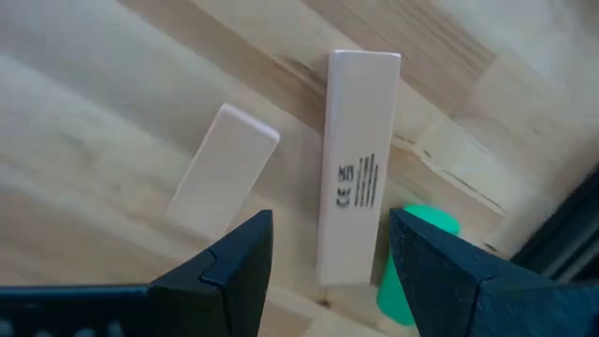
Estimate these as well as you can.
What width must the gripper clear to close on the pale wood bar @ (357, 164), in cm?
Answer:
Somewhere near 3.3 centimetres.
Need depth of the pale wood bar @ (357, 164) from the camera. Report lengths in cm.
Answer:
The depth is 15.4 centimetres.
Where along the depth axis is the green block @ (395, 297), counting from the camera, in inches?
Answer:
It's roughly 6.8 inches from the lens.
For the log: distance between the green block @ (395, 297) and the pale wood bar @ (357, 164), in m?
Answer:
Looks like 0.081 metres.
